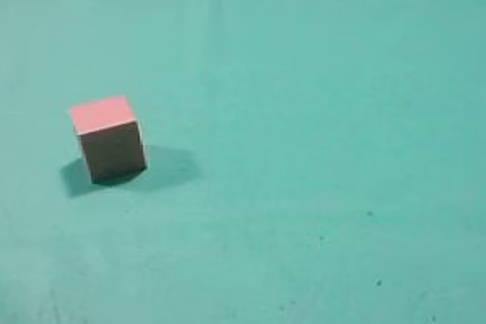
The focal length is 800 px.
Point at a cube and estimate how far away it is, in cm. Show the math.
Position in the image: (106, 126)
Opposite edges: (99, 101), (120, 177)
Size in the image = √((120 − 99)² + (177 − 101)²) = 79 px
True size ≈ 3.9 cm
Depth = focal length × true size / size in the image = 800 × 3.9 / 79 = 39.5 cm
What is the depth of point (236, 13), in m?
0.54
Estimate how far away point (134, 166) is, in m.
0.40
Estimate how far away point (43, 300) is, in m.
0.33
